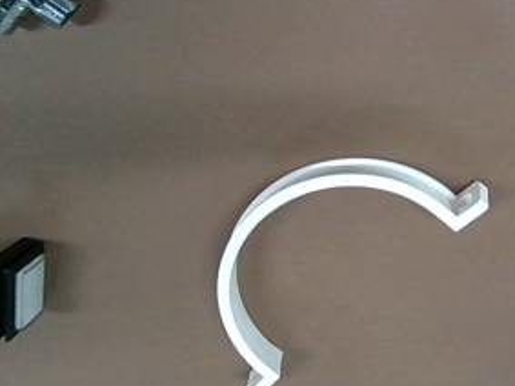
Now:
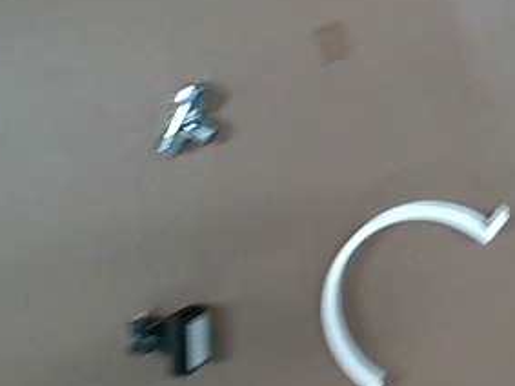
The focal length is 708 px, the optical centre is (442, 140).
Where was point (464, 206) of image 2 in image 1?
[432, 177]
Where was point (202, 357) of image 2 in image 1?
[33, 314]
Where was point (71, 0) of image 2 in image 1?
out of view
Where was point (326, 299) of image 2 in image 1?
[224, 264]
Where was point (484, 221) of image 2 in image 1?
[455, 201]
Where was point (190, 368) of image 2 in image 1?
[16, 328]
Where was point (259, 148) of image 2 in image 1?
[144, 43]
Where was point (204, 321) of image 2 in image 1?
[39, 268]
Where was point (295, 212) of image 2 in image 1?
[190, 142]
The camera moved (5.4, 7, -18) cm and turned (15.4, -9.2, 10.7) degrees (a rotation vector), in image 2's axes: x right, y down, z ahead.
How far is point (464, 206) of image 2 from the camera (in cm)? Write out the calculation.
In image 1: (432, 177)
Lens distortion: small
Corrected for the turn = (432, 177) rotated by (-15.4, 9.2, -10.7) degrees = (575, 367)
Shift in y = 367 − 206 = 161 px
Pixels from centre = 367 − 140 = 227 px
Depth = (focal length × move down − pixels from centre × move ahead) ÷ shift = (708 × 7 − 227 × (-18)) ÷ 161 = (4956 − (-4086)) ÷ 161 = 9042 ÷ 161 = 56.2 cm
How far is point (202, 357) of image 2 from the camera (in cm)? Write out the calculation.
In image 1: (33, 314)
Lens distortion: too large to triangulate
Estimated depth ≈ 57.7 cm
